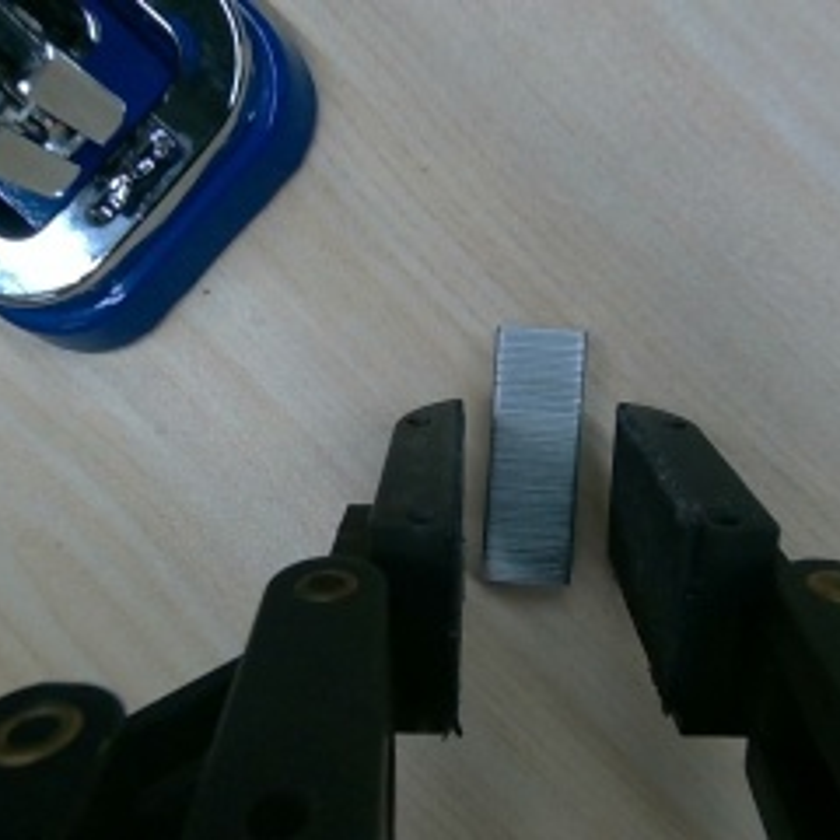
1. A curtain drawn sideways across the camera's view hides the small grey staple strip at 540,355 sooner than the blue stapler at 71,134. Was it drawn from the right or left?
right
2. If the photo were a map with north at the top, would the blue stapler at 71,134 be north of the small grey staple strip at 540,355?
yes
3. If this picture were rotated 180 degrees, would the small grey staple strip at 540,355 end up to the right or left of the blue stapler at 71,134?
left
